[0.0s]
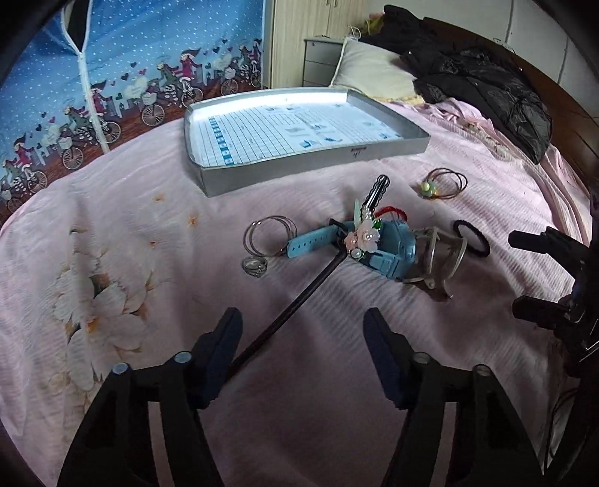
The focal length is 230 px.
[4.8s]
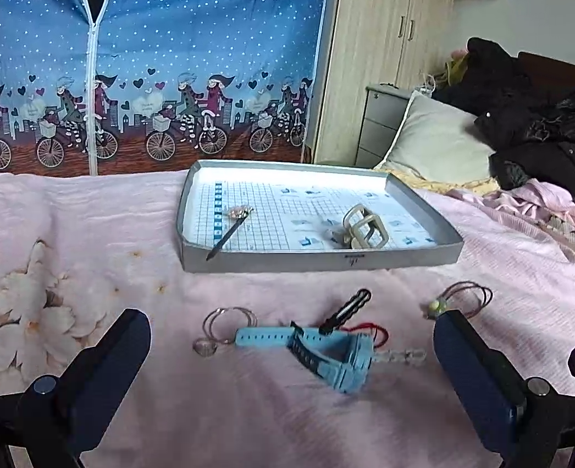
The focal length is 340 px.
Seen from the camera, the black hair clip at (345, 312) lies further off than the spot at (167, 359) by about 1.8 inches.
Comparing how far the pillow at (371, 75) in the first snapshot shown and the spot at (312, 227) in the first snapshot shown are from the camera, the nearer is the spot at (312, 227) in the first snapshot shown.
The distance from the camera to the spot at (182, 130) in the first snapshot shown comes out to 12.2 inches.
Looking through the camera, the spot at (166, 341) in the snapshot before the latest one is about 5.3 inches away.
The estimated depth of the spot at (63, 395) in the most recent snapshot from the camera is 2.4 inches.
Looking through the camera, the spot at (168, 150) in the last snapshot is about 39.9 inches away.
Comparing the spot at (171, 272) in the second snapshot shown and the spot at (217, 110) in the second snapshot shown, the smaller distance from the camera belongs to the spot at (171, 272) in the second snapshot shown.
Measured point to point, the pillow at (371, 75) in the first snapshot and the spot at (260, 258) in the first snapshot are 32.2 inches apart.
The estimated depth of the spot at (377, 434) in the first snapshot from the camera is 3.9 inches.
